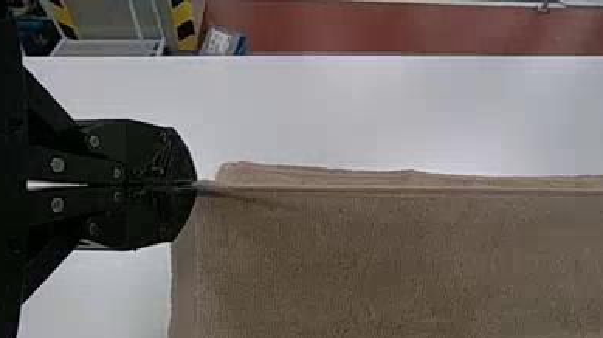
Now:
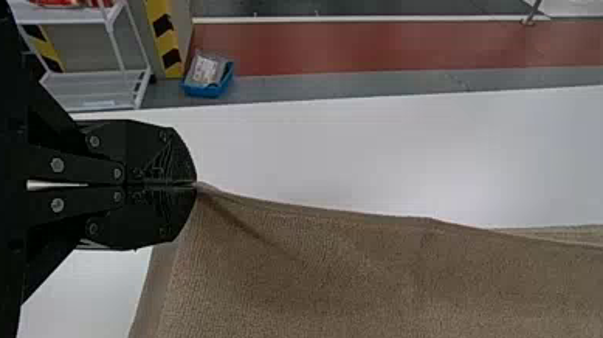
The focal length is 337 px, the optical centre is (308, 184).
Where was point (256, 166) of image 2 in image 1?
[296, 107]
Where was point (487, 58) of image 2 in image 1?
[499, 43]
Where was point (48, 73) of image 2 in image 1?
[63, 40]
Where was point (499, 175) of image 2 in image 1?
[515, 125]
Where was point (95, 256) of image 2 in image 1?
hidden
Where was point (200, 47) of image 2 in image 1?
[214, 20]
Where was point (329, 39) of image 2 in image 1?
[342, 18]
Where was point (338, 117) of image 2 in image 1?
[368, 70]
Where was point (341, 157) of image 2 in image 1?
[372, 103]
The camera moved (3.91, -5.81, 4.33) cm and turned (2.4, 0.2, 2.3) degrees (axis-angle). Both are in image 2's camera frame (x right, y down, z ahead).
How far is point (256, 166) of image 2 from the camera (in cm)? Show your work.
In image 1: (296, 107)
Lens distortion: small
Corrected for the turn = (296, 107) rotated by (-2.4, -0.2, -2.3) degrees = (292, 122)
Disparity in y = 122 − 166 = -44 px
Pixels from centre = 122 − 184 = -62 px
Depth = (focal length × move down − pixels from centre × move ahead) / disparity = (337 × (-5.81) − (-62) × 4.33) / (-44) = (-1957.97 − (-268.46)) / (-44) = -1689.51 / (-44) = 38.4 cm
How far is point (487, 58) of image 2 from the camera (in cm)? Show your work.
In image 1: (499, 43)
Lens distortion: small
Corrected for the turn = (499, 43) rotated by (-2.4, -0.2, -2.3) degrees = (489, 52)
Disparity in y = 52 − 58 = -6 px, too small to triangulate
Estimated depth ≈ 240.6 cm
